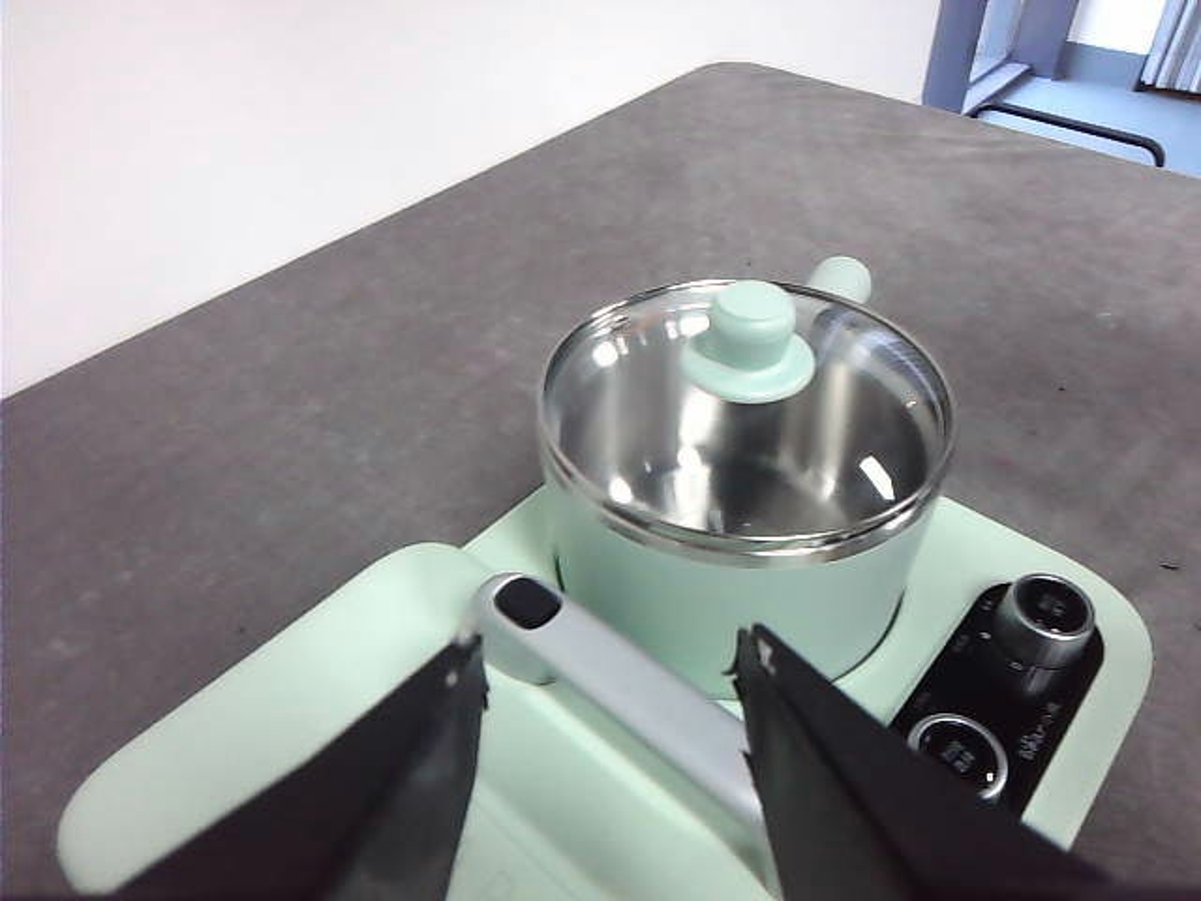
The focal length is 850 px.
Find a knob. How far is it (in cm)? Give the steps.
Pixel: (1044, 614)
Endpoints: (1022, 664), (1065, 578)
Size in pixels = √((1065 - 1022)² + (664 - 578)²) = 96 px
Actual size ≈ 4.1 cm
Depth = focal length · actual size / size in pixels = 850 · 4.1 / 96 = 36.3 cm
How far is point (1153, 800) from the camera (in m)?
0.358
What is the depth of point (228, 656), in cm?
41.6
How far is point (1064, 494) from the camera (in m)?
0.487
